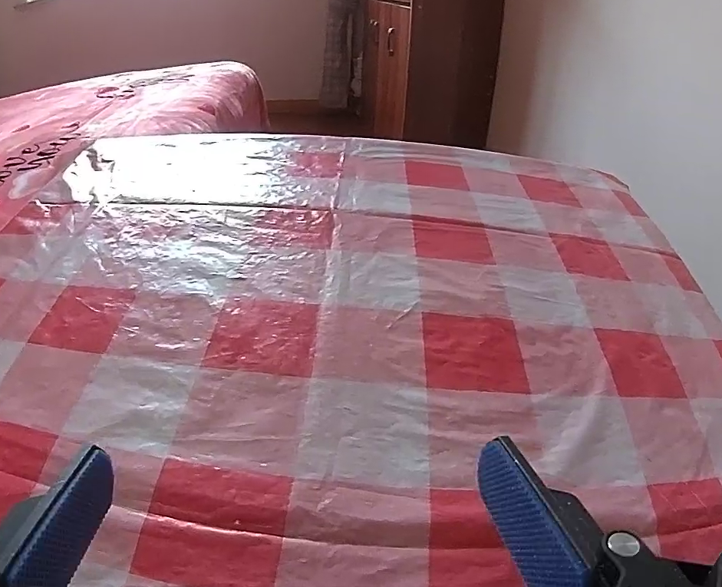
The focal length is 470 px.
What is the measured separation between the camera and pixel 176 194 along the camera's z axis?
363mm

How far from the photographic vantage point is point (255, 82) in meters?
1.44

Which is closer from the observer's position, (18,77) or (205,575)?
(205,575)

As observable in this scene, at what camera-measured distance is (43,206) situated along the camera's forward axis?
0.34 metres

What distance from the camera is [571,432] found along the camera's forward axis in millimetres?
211

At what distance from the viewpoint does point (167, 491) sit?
6.69 inches

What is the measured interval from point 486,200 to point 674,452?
0.837 feet

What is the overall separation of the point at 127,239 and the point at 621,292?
0.36 meters

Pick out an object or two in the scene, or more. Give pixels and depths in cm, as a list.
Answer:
- checked plastic sheet [315, 353]: 24.0 cm

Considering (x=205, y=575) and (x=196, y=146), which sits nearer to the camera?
(x=205, y=575)

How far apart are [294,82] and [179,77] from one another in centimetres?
124.4

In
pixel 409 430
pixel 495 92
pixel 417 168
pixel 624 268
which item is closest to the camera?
pixel 409 430

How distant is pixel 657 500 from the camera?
17.9cm

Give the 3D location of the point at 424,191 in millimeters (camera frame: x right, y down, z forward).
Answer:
(55, -86, 391)

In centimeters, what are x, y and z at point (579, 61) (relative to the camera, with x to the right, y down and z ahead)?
(54.2, -55.3, 94.7)

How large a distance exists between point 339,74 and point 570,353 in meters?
2.37

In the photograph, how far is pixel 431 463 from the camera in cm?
19.4

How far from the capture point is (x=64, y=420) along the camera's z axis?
188 millimetres
